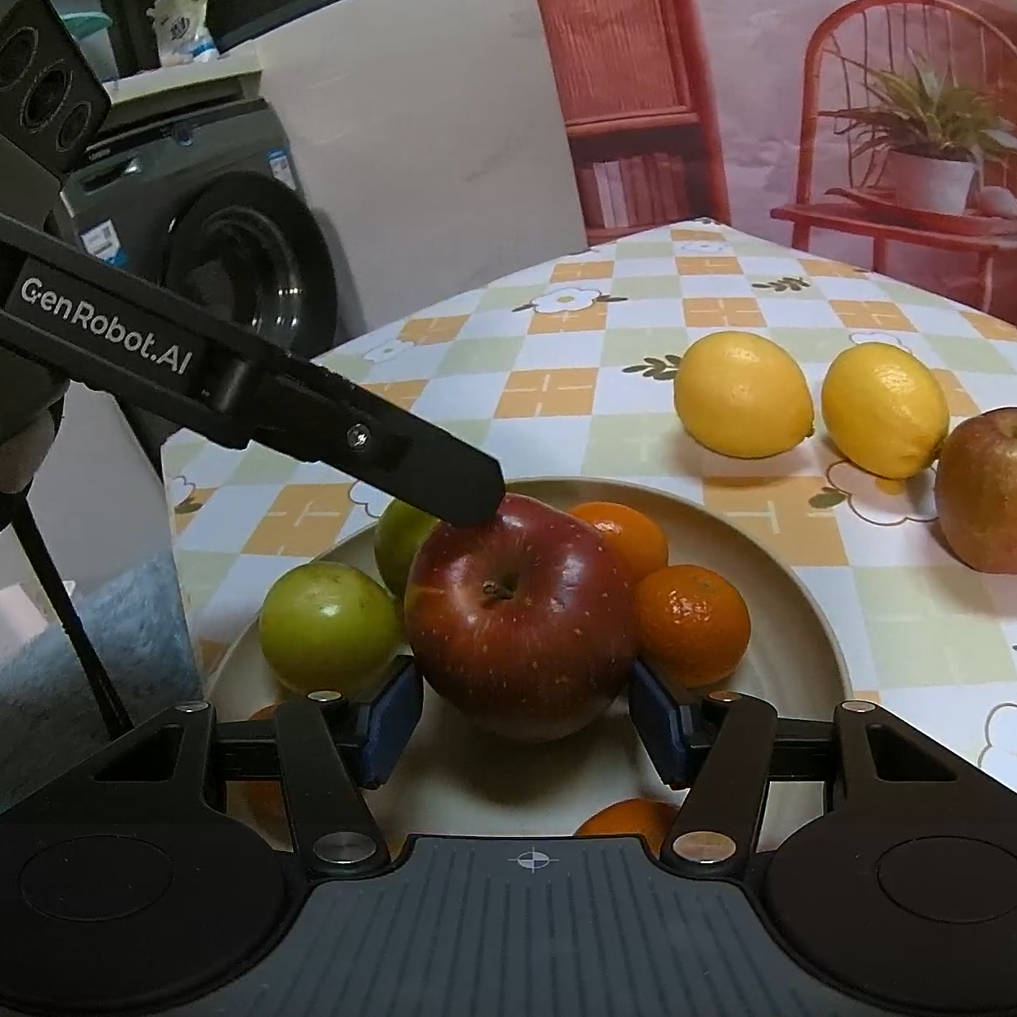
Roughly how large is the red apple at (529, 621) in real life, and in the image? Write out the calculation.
True span ≈ 5.5 cm
Endpoints: (425, 540), (619, 691)
Apparent span = √((619 - 425)² + (691 - 540)²) = 246 px
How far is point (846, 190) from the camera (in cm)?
67.7
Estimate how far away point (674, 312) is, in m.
0.403
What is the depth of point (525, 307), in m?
0.453
